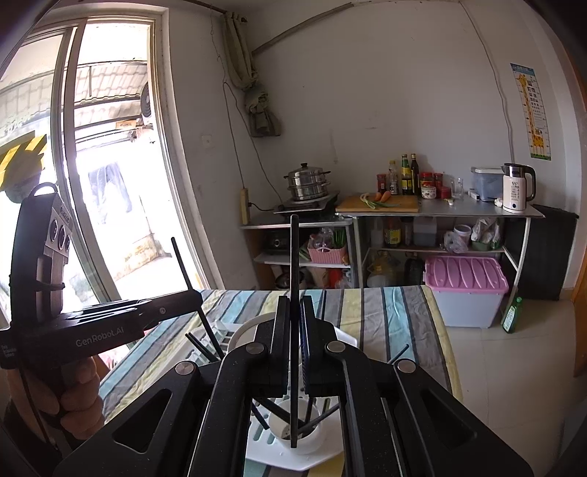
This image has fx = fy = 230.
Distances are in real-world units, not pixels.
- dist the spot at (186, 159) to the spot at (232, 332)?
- 1000 millimetres
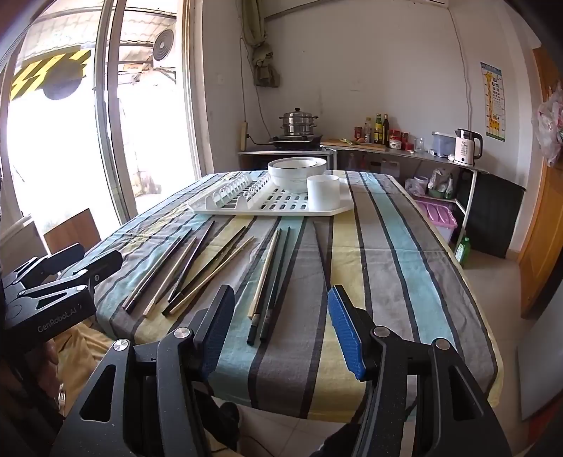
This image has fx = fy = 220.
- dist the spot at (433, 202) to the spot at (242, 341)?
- 1762 millimetres
